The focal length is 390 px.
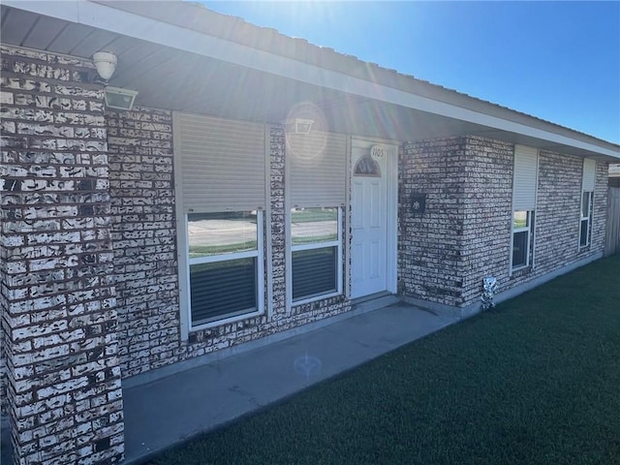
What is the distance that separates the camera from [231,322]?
4.68m

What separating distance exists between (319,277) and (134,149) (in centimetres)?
303

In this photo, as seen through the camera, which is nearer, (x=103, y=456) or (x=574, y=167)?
(x=103, y=456)

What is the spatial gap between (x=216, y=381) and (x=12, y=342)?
2.08 meters

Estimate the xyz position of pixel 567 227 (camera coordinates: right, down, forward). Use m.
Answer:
(6.11, -0.13, 9.35)

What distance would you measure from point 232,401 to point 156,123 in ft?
9.23

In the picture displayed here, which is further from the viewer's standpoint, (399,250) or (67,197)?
(399,250)

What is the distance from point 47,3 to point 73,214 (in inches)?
46.7

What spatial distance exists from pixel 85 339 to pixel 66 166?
1.12m

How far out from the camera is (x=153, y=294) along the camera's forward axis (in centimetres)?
408

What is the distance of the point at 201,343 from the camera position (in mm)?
4449

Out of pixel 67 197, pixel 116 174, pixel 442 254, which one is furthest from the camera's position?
pixel 442 254

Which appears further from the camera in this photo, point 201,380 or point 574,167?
point 574,167

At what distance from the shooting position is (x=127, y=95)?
3316mm

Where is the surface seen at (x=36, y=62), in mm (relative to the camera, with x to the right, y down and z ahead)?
(-1650, -1025, 2371)

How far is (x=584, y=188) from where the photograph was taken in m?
10.1

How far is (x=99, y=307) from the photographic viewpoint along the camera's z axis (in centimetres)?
262

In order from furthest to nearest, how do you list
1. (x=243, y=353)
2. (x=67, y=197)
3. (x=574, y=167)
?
1. (x=574, y=167)
2. (x=243, y=353)
3. (x=67, y=197)

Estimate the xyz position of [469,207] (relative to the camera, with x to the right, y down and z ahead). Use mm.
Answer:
(2453, -380, 6055)

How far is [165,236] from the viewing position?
4.11 metres

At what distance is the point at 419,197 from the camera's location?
21.3 ft

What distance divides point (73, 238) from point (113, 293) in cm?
45

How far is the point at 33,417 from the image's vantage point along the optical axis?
7.94 feet
